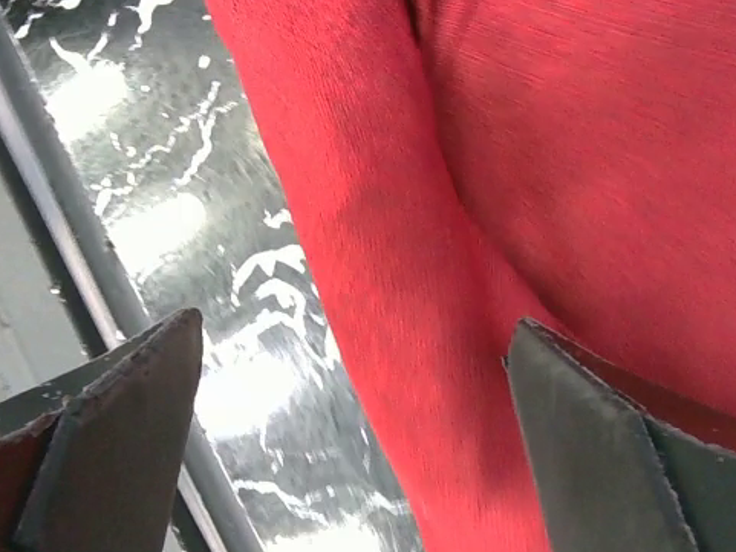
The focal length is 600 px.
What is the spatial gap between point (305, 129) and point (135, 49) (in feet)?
0.35

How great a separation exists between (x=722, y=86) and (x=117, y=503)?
0.17 metres

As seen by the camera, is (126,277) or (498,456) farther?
(126,277)

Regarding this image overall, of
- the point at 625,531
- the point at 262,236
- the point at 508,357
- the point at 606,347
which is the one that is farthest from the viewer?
the point at 262,236

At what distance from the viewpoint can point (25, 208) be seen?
269 mm

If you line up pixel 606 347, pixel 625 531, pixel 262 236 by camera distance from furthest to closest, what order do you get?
1. pixel 262 236
2. pixel 606 347
3. pixel 625 531

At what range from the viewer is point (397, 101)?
0.525 feet

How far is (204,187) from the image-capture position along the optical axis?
0.22 meters

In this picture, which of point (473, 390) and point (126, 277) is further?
point (126, 277)

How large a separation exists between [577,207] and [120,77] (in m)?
0.18

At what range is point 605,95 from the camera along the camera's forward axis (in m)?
0.16

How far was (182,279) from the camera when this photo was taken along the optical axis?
238 millimetres

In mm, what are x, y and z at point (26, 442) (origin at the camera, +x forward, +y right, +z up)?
(73, -42, -21)

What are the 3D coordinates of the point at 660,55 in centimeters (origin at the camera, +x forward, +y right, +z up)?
(15.4, 7.6, 5.7)

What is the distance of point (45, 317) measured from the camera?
0.904 feet

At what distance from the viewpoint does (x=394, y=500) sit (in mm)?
220

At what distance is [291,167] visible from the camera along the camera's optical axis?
6.56 inches

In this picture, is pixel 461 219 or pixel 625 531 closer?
pixel 625 531

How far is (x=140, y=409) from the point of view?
4.28 inches

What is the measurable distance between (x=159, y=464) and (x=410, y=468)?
76mm

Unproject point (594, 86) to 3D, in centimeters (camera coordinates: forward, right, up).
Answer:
(16.1, 6.1, 5.1)

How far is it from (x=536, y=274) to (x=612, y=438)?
3.66 inches

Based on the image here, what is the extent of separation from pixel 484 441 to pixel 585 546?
59 mm
